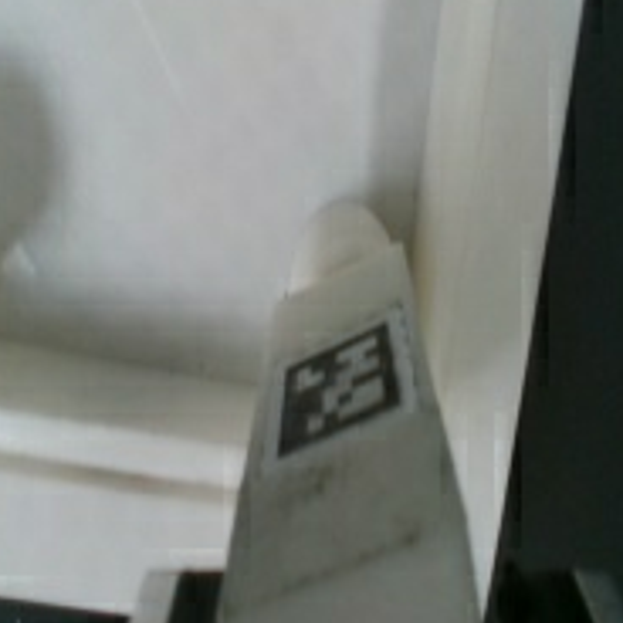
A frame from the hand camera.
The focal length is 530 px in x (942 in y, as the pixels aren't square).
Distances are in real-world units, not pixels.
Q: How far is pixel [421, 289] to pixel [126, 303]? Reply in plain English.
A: Between pixel [421, 289] and pixel [126, 303], the distance is 3.3 inches.
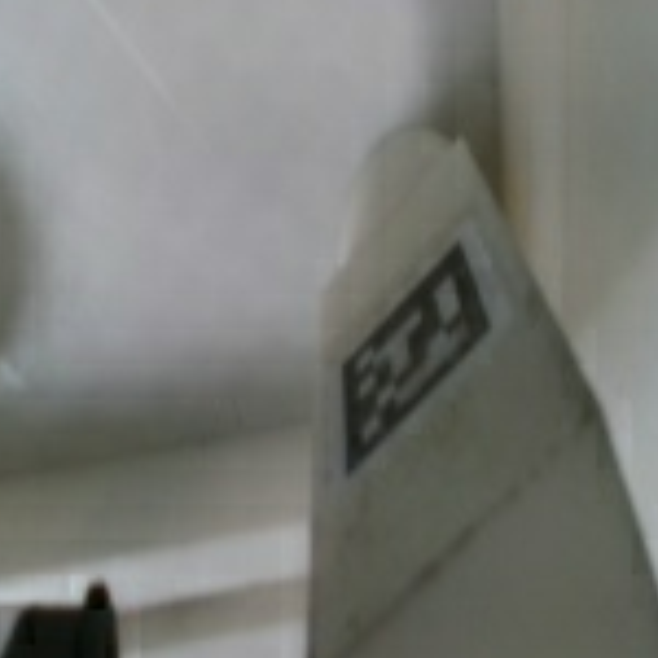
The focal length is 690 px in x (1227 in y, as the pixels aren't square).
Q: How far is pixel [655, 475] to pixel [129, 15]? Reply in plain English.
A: Between pixel [655, 475] and pixel [129, 15], the distance is 4.5 inches.
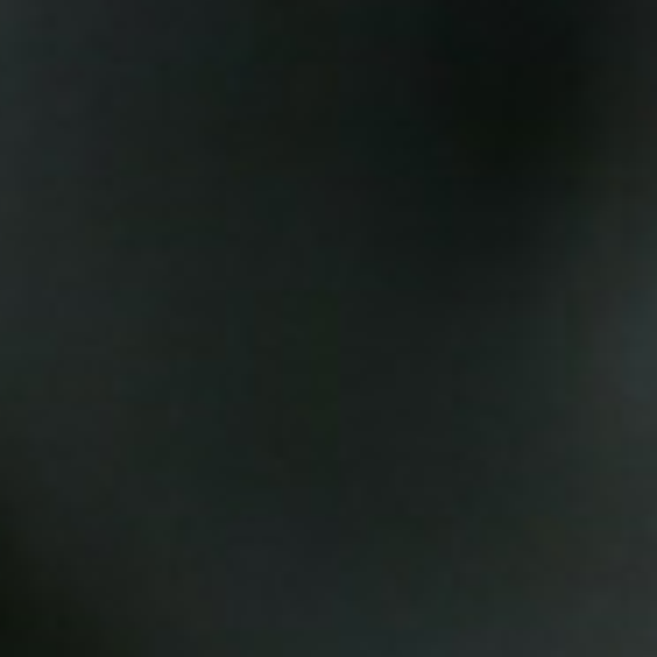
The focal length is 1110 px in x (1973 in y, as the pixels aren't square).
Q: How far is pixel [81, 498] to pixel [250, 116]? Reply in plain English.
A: Between pixel [81, 498] and pixel [250, 116], the distance is 1.2 inches.
